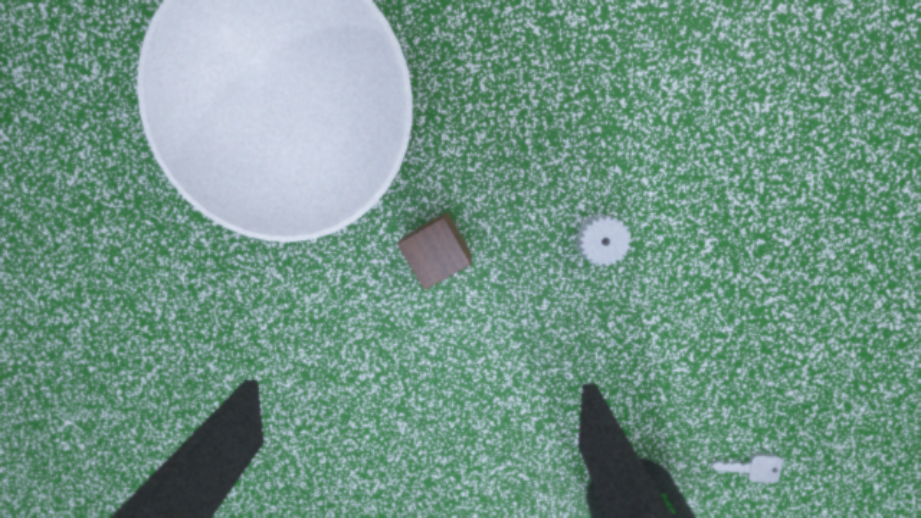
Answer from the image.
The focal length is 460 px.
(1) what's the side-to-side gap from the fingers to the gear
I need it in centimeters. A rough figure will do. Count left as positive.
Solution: -10
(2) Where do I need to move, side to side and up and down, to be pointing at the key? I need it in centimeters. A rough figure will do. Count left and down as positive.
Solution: [-22, +16]
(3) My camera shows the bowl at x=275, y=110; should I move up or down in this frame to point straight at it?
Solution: up
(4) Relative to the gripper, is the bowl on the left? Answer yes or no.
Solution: yes
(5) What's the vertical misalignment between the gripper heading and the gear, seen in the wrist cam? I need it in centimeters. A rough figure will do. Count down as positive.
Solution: -1
